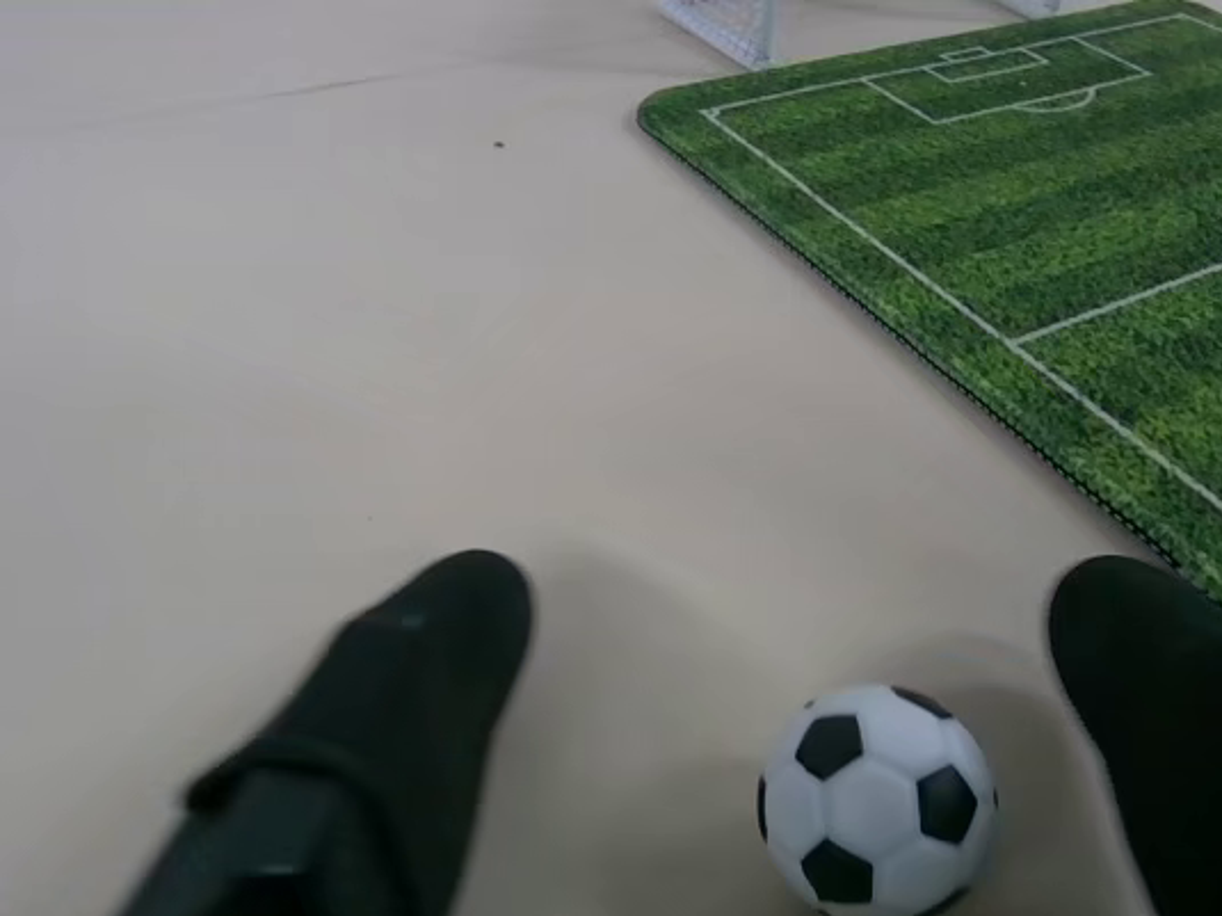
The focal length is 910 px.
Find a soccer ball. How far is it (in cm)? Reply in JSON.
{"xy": [880, 805], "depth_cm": 8.0}
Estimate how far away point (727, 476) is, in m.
0.134
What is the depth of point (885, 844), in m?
0.079
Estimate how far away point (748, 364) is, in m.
0.154
